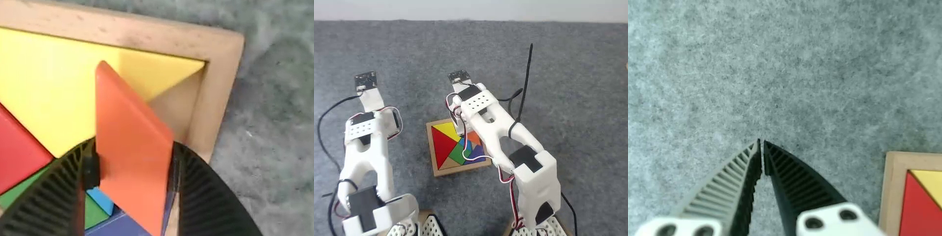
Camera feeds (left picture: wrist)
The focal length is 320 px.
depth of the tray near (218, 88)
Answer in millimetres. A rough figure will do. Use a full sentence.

Along the camera's viewing axis, the tray near (218, 88) is 117 mm out.

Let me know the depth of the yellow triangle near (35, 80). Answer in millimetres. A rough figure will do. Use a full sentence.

From where the picture was taken, the yellow triangle near (35, 80) is about 114 mm away.

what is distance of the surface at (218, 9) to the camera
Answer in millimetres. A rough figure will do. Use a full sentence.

The z-distance from the camera to the surface at (218, 9) is 111 mm.

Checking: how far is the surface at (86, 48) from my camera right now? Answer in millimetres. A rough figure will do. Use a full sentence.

Measured from the camera, the surface at (86, 48) is 108 mm away.

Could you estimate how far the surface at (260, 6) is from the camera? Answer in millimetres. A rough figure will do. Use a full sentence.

The surface at (260, 6) has a depth from the camera of 110 mm.

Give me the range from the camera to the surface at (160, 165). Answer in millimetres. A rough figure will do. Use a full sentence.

Measured from the camera, the surface at (160, 165) is 107 mm away.

